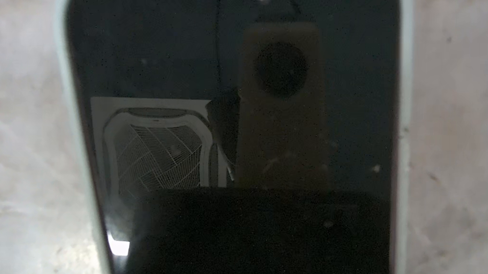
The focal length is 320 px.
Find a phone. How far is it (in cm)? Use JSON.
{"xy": [242, 216], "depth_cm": 8.3}
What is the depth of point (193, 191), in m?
0.082
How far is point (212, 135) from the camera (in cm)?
7.9
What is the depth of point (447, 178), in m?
0.083
